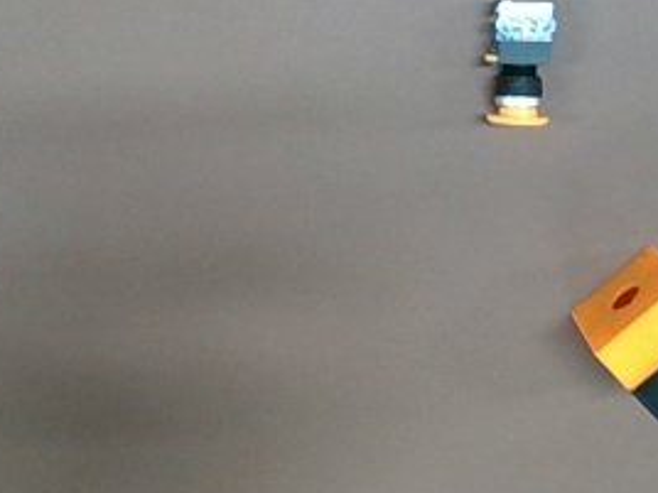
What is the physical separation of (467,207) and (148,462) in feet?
0.967

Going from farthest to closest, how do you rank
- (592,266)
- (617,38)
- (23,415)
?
(23,415) > (592,266) > (617,38)

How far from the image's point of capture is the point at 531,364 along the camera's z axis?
26.02 inches

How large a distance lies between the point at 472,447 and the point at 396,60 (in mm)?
278

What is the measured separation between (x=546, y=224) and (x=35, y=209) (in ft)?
1.130

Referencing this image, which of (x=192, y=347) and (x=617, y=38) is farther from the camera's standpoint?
(x=192, y=347)

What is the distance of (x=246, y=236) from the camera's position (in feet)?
2.115

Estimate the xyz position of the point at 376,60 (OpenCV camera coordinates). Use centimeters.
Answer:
(3.1, -12.0, 60.7)

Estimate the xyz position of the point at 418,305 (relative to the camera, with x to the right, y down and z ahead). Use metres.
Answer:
(0.061, 0.040, 0.653)

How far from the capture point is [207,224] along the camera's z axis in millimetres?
644

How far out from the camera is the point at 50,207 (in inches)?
25.40

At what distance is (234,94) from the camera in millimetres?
617

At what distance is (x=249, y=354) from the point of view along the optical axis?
0.668 meters

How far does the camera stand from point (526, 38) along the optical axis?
57.2 centimetres

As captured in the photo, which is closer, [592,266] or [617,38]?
[617,38]

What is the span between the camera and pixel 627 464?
2.228 feet

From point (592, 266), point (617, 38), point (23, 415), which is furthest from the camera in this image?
point (23, 415)

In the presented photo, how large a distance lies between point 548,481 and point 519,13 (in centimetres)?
33.2

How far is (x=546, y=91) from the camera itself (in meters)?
0.608

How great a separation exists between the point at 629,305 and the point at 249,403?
0.268m

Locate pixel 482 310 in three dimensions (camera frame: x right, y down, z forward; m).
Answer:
(0.104, 0.043, 0.652)

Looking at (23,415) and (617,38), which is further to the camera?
(23,415)

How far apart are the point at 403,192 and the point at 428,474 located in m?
0.208
